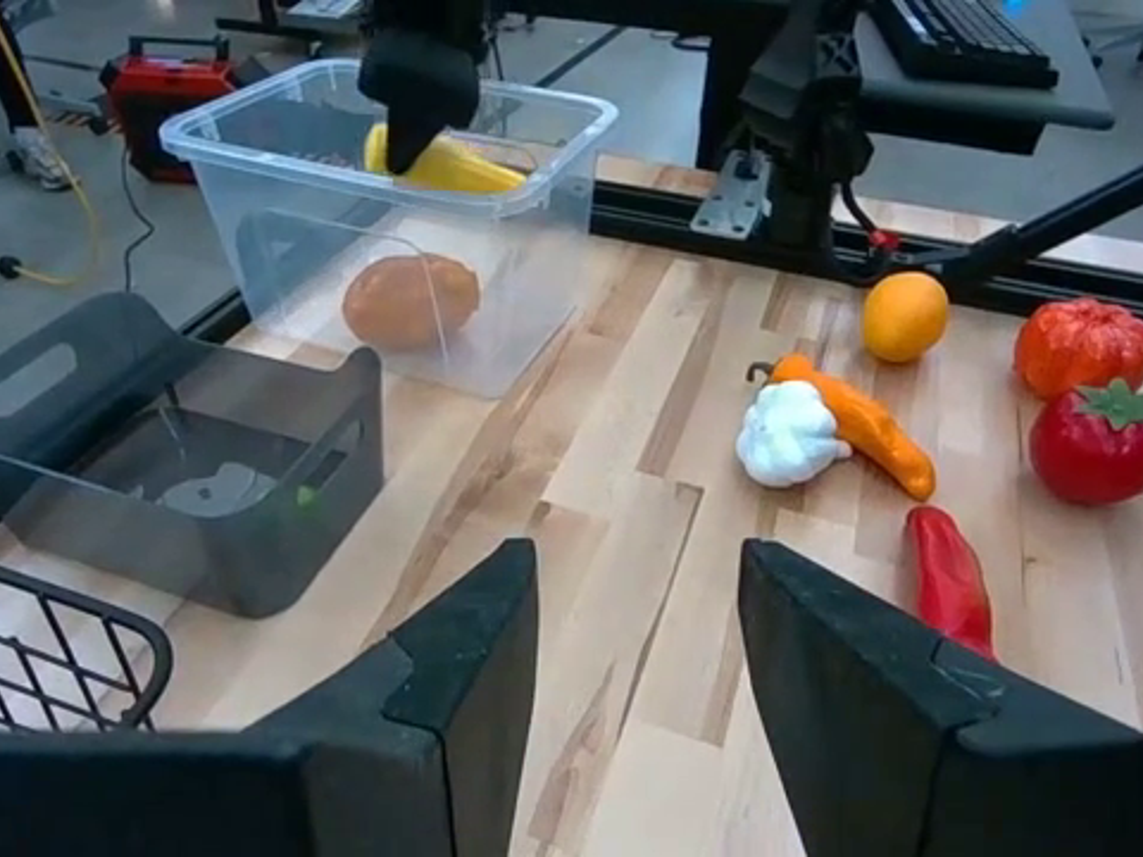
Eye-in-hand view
Query: I'd like to know the width of the orange fruit @ (906, 313). In mm, please.
Result: 57 mm
Query: What's the depth of the orange fruit @ (906, 313) in this frame, in mm?
Result: 529 mm
